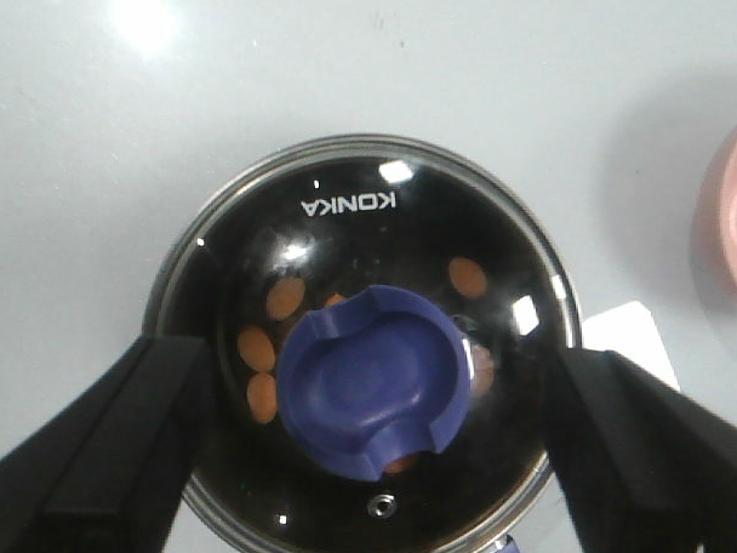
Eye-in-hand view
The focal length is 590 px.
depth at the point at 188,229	9.0 in
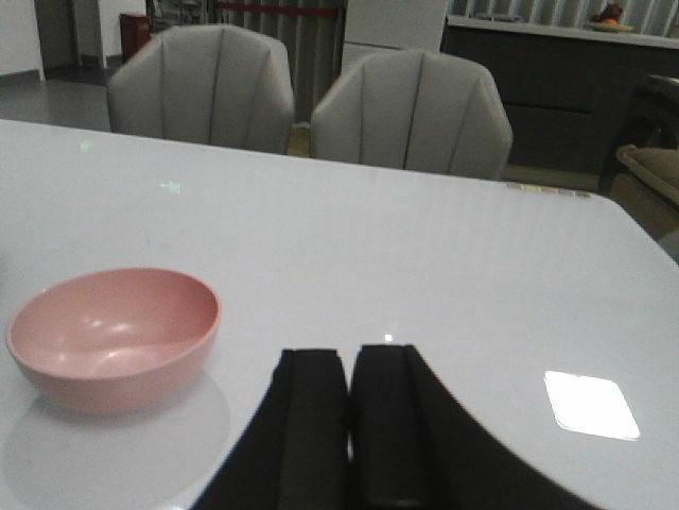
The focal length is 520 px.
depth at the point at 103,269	20.5 in
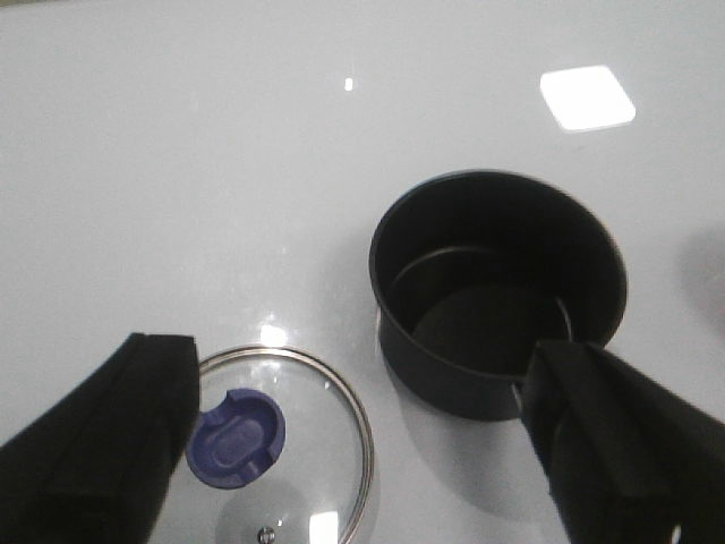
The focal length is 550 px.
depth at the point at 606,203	20.3 in
